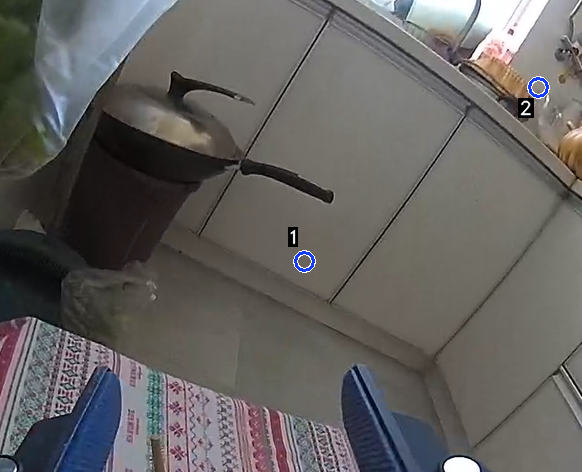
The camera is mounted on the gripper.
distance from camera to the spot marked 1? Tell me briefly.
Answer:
Roughly 49.4 inches from the viewpoint.
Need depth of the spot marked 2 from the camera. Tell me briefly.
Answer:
Close to 62.3 inches.
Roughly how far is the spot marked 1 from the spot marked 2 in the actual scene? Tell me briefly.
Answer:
Around 45.4 inches, point to point.
